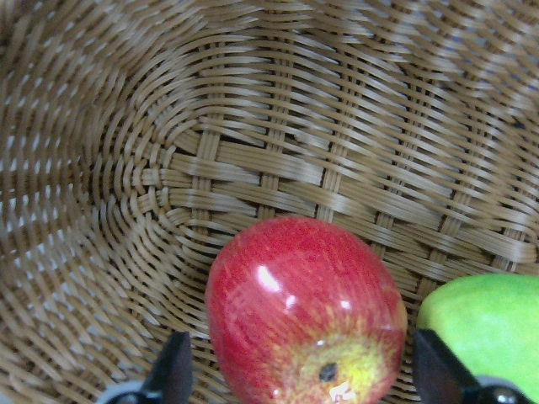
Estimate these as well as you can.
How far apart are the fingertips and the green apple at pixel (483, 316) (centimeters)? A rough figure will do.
7 centimeters
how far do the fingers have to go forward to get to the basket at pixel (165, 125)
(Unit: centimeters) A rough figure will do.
3 centimeters
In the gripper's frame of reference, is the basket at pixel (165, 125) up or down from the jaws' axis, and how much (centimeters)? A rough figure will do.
9 centimeters up
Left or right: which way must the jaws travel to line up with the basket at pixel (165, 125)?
left
